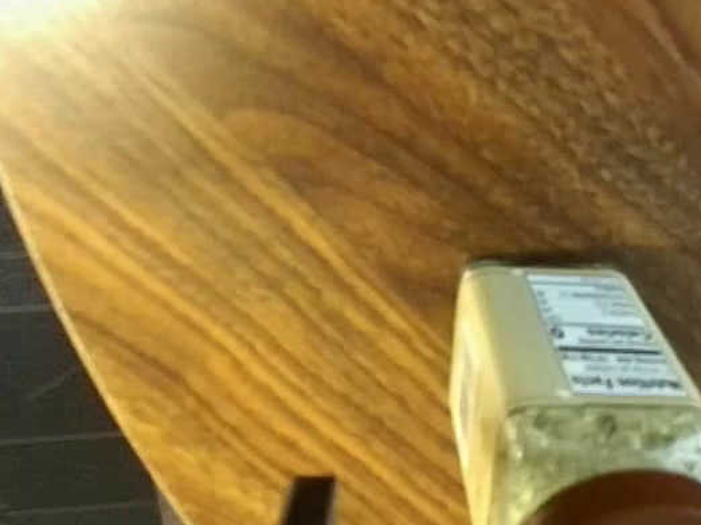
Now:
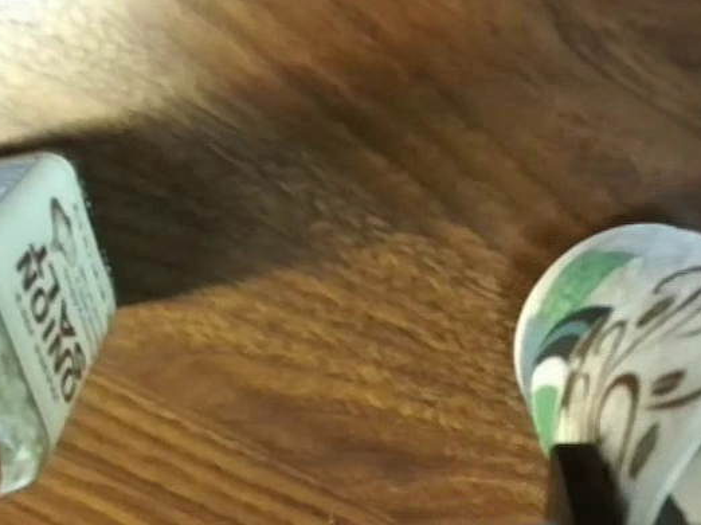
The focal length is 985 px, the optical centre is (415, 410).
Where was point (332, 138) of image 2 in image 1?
out of view
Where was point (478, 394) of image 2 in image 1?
out of view
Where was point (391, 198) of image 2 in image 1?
out of view
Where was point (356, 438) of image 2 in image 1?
out of view
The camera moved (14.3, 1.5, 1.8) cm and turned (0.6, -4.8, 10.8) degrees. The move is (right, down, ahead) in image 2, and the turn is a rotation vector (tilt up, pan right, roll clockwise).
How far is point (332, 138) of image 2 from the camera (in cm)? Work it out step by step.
Match in image 1: out of view, so can't triangulate
Depth by eye ≈ 22.9 cm
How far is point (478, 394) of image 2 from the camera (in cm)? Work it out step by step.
Match in image 1: out of view, so can't triangulate
Depth by eye ≈ 26.7 cm
